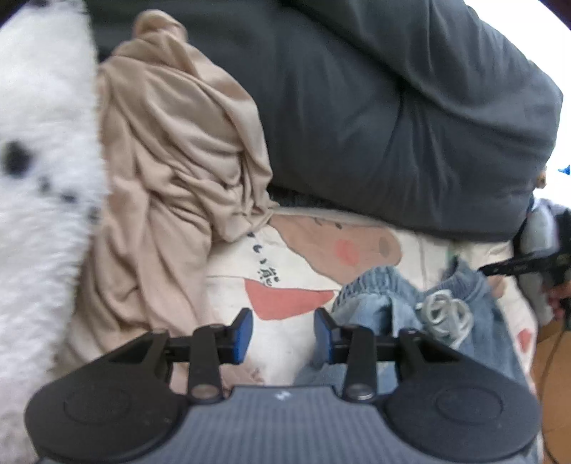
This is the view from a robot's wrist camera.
<question>How far back from the lens is the surface at (x=262, y=187)? Answer in a sentence.</question>
<answer>Looking through the camera, the surface at (x=262, y=187) is about 22.6 centimeters away.</answer>
<question>Estimate the distance from the camera to the surface at (x=422, y=61). Answer in a sentence.</question>
<answer>The camera is separated from the surface at (x=422, y=61) by 21.4 centimeters.</answer>
<question>Give me the range from the camera to the surface at (x=146, y=46). Answer in a sentence.</question>
<answer>The camera is separated from the surface at (x=146, y=46) by 10.1 centimeters.</answer>
<question>From the camera, how far is the surface at (x=241, y=152)? Tell me briefly.</question>
<answer>The depth of the surface at (x=241, y=152) is 20.3 centimeters.</answer>
